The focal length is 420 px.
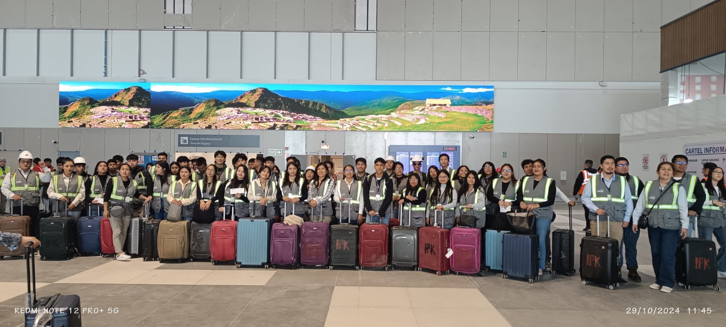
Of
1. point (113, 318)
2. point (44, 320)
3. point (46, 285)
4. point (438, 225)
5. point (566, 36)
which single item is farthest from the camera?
point (566, 36)

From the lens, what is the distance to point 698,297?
5.26 m

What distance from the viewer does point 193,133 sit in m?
18.4

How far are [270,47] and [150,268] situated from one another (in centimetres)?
1367

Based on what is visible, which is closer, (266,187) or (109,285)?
(109,285)

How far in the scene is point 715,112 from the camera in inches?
391

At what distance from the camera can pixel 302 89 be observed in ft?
60.6

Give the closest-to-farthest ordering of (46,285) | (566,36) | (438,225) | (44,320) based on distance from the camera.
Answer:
(44,320), (46,285), (438,225), (566,36)

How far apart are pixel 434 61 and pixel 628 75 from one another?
28.0ft

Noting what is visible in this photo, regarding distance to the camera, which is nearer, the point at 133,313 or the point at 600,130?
the point at 133,313

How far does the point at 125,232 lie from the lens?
7395 mm

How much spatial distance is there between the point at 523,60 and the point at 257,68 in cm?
1176

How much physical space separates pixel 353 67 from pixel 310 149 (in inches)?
162

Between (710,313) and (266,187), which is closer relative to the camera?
(710,313)

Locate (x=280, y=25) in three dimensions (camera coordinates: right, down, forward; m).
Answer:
(-3.65, -6.14, 18.47)

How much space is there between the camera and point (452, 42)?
18.5 metres

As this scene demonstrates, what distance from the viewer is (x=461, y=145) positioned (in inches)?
728

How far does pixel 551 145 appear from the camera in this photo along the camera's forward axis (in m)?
18.5

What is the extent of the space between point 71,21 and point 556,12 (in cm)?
2134

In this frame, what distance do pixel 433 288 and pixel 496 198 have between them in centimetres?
203

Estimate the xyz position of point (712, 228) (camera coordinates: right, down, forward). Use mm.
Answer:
(5245, 974, 6250)

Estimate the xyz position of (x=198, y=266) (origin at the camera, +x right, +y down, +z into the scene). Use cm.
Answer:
(-269, 169, 682)

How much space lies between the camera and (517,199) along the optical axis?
6613mm
